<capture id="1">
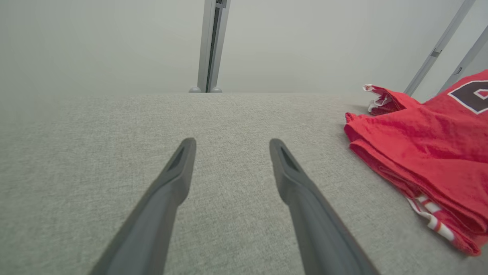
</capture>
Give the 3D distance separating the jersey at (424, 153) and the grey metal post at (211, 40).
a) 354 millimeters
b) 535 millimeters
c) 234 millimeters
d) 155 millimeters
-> b
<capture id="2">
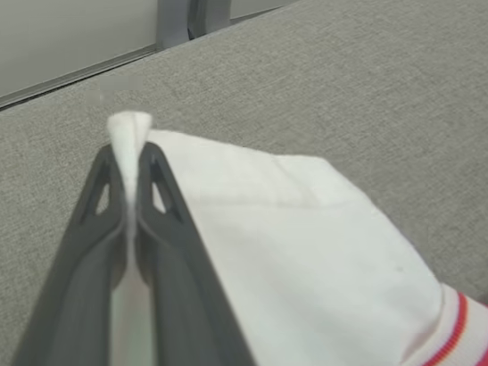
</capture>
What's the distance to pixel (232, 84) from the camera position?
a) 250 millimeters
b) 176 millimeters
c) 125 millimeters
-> a
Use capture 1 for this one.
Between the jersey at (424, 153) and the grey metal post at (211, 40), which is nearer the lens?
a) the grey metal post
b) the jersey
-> b
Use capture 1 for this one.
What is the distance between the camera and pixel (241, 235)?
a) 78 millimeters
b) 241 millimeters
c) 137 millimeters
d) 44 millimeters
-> c
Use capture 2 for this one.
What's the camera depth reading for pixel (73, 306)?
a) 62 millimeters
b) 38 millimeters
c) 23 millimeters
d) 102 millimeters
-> a
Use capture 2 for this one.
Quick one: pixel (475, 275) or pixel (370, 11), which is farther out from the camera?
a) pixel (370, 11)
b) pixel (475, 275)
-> a
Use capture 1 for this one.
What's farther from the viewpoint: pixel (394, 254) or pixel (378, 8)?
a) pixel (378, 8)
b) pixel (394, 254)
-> a
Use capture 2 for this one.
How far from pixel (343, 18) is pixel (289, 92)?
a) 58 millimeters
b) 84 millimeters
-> b
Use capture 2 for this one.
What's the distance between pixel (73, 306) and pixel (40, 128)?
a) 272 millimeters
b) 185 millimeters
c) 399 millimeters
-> b
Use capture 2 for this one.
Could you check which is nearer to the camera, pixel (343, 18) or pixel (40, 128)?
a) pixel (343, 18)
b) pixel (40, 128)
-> b
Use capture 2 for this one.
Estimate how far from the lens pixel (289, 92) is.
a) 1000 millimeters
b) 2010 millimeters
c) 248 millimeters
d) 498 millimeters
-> c
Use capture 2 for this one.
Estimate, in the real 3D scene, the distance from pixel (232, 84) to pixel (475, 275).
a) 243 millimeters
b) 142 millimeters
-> b
